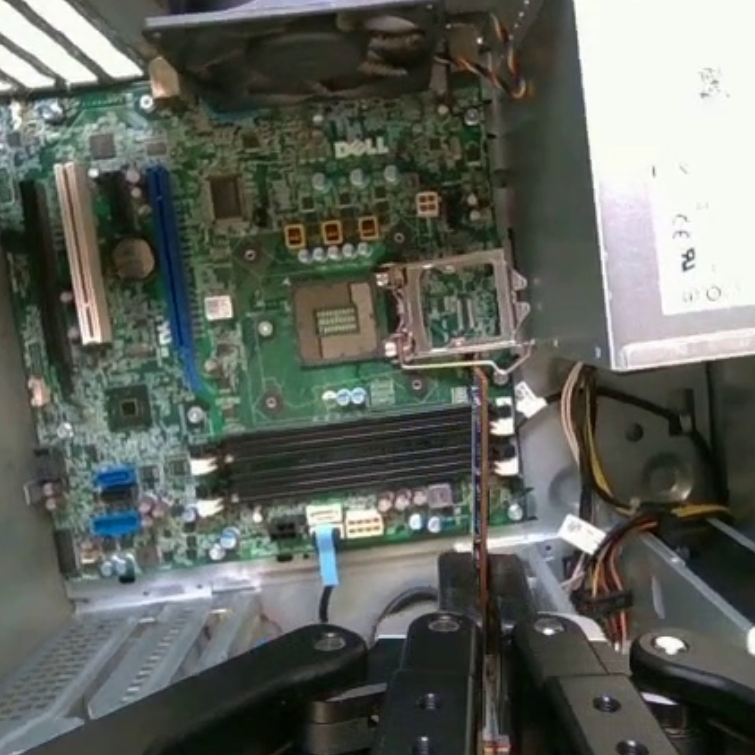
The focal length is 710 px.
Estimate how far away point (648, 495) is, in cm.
39.2
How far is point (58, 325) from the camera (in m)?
0.35
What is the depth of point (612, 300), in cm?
22.4
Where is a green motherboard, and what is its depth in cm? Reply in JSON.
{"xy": [268, 214], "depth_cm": 35.0}
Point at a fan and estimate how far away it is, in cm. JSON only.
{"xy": [287, 24], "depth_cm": 22.4}
